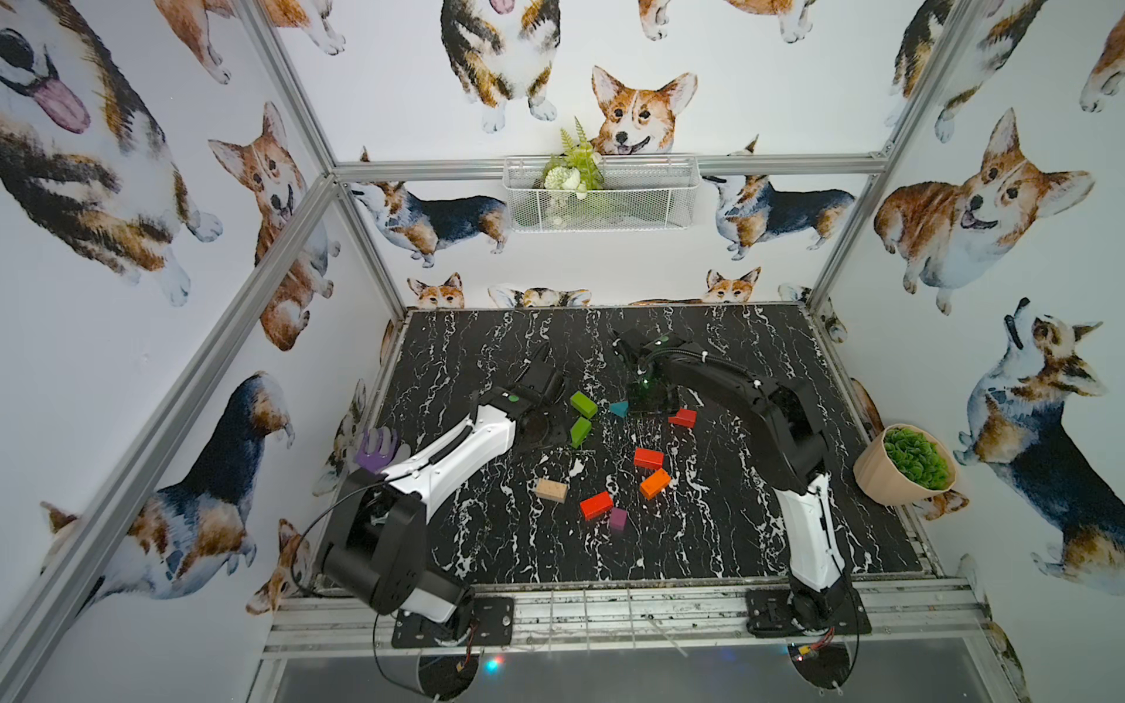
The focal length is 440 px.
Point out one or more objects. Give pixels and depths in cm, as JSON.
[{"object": "red block", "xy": [593, 507], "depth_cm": 85.6}, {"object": "purple cube block", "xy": [619, 516], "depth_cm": 86.2}, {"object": "orange block", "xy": [656, 484], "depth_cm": 88.8}, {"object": "red block", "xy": [645, 459], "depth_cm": 92.3}, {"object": "natural wood block", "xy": [554, 491], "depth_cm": 87.7}]
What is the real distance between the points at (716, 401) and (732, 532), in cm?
37.4
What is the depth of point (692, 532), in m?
0.853
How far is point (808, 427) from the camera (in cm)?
57.2
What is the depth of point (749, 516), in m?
0.868
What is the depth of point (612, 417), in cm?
101.7
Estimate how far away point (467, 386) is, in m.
1.082
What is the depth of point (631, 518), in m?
0.868
